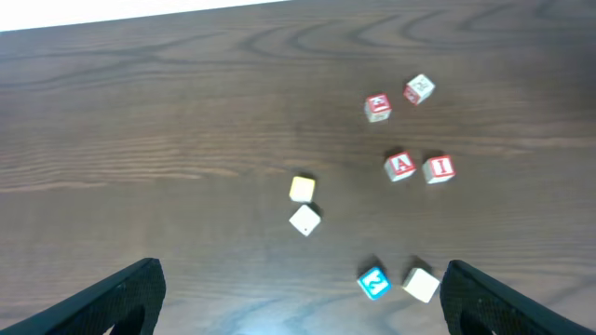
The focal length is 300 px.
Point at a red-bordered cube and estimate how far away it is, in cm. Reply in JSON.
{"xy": [400, 167], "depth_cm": 43.0}
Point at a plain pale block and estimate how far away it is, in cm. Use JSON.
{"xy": [421, 284], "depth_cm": 38.1}
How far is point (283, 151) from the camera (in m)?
0.484
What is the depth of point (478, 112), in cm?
48.0
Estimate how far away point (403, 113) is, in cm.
48.9
